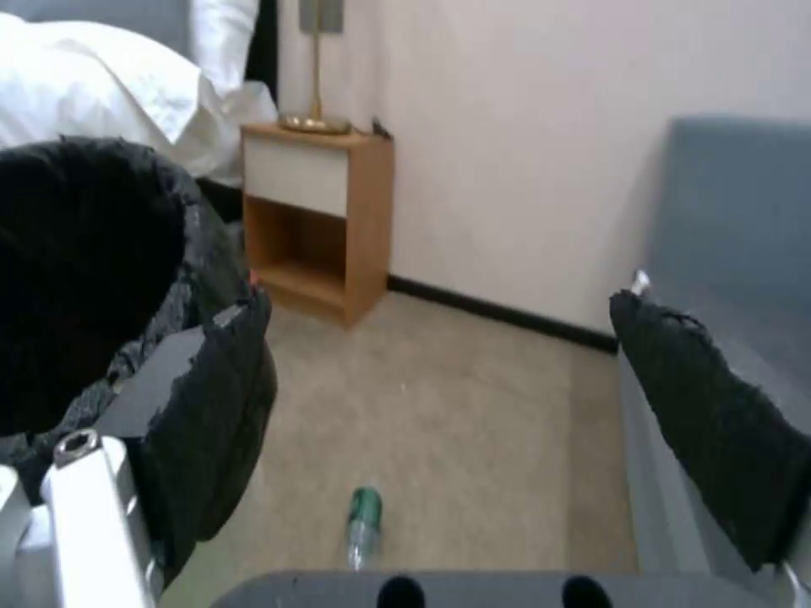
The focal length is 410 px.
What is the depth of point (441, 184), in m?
1.436
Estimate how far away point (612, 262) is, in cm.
128.4
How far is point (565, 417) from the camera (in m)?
1.061
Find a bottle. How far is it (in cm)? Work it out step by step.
Pixel: (367, 503)
Opposite edges: (347, 527), (380, 530)
Size in pixels = √((380 − 347)² + (530 − 527)²) = 33 px
True size ≈ 5.5 cm
Depth = focal length × true size / size in pixels = 410 × 5.5 / 33 = 68.3 cm
